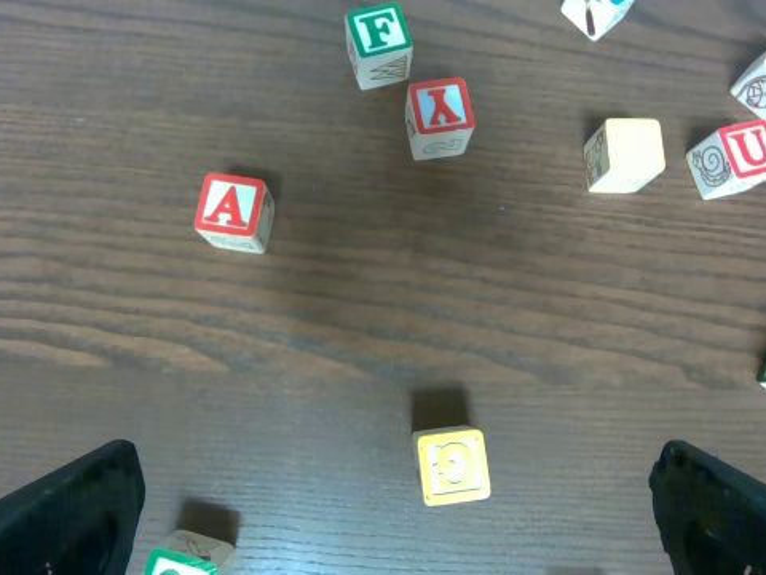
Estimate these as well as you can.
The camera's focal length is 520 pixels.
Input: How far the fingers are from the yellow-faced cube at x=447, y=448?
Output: 14.5 cm
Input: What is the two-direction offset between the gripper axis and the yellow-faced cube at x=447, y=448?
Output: right: 2.5 cm / down: 9.5 cm
